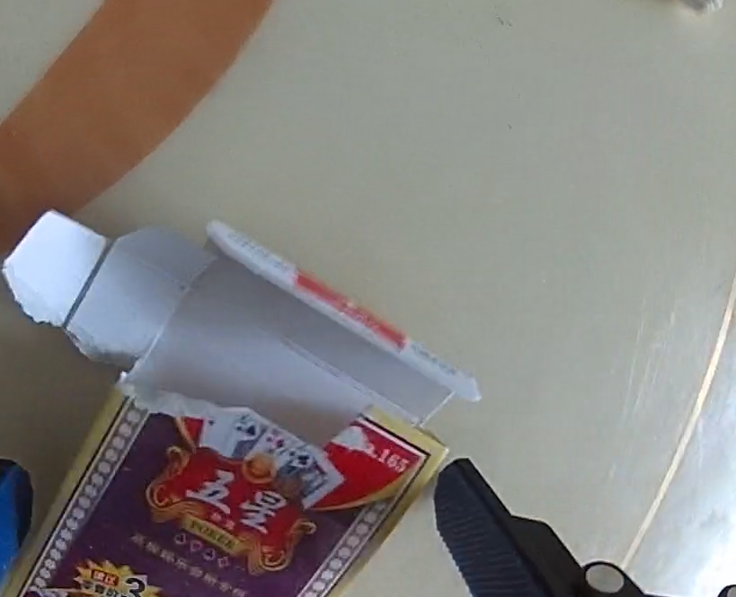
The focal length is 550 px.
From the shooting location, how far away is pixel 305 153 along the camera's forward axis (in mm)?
105

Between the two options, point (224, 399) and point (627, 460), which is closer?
point (224, 399)

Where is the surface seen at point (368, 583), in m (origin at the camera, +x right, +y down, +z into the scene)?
(0.003, 0.062, 0.110)

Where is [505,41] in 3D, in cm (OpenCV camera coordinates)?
(3.4, -5.7, 11.3)

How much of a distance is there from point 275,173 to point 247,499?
61 mm

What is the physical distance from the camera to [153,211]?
100 millimetres

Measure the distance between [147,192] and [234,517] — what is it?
0.063 meters

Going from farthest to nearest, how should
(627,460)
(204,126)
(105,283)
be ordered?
(627,460) → (204,126) → (105,283)

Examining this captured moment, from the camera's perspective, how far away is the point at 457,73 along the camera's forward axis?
0.111 meters

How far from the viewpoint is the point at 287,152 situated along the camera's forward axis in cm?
10.5

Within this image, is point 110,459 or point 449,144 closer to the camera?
point 110,459

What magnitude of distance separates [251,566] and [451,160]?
0.087 m

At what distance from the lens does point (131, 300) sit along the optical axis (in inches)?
3.17

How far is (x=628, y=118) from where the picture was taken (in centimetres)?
11.9

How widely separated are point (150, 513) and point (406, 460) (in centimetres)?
4.5

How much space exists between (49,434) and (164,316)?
44 millimetres

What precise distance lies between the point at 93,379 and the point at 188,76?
0.212 feet

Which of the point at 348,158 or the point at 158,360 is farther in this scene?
the point at 348,158

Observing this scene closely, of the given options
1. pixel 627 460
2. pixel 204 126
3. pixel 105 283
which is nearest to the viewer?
pixel 105 283

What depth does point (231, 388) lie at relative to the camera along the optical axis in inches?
3.35

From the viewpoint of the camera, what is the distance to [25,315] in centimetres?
9.6

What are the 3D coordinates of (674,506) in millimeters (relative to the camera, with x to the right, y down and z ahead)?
(87, 53, 126)

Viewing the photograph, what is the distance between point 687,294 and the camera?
0.124 m
